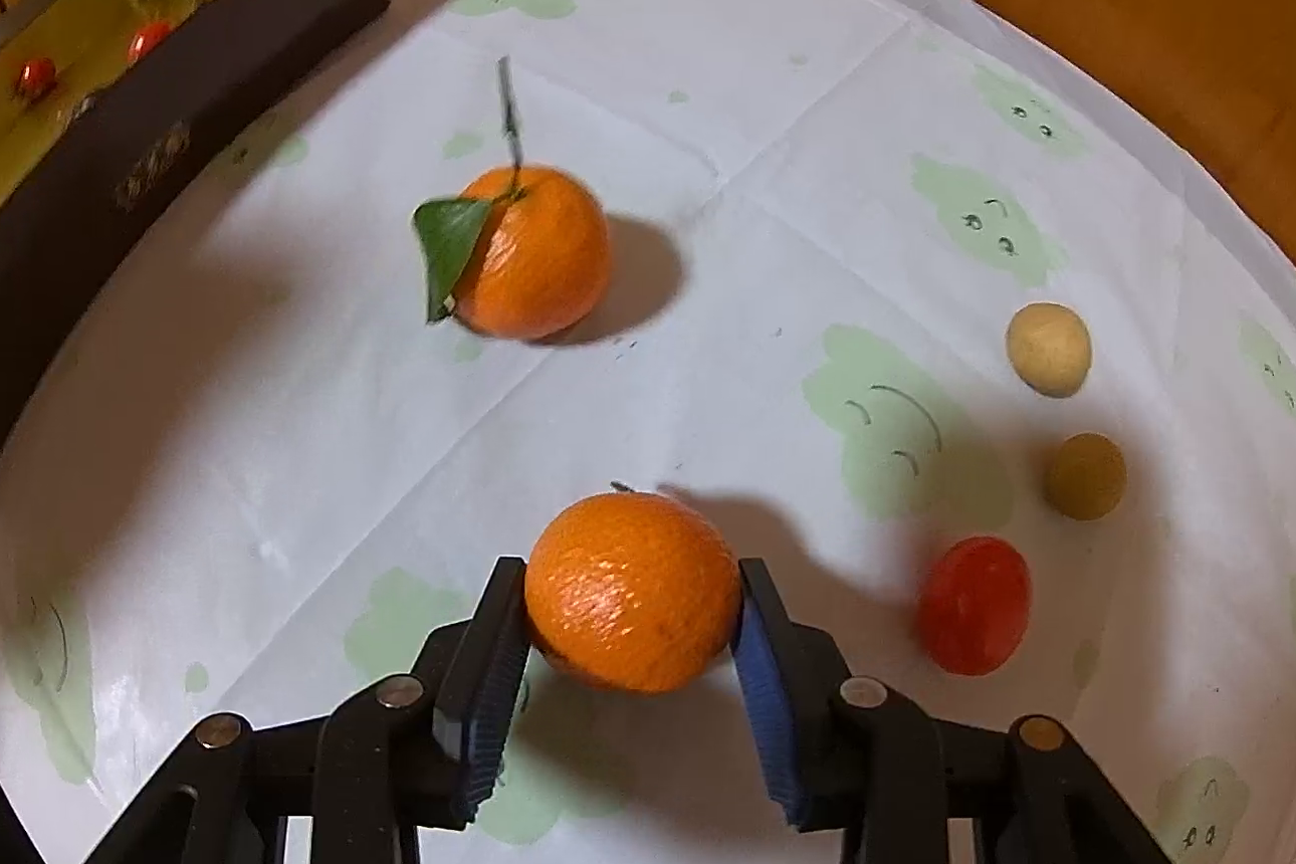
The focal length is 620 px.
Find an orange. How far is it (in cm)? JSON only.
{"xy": [633, 590], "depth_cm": 9.7}
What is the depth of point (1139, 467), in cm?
14.7
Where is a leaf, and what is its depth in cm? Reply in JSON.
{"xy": [449, 227], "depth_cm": 12.3}
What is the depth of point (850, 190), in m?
0.180
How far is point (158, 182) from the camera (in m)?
0.154
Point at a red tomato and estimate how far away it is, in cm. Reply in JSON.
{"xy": [974, 604], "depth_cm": 11.2}
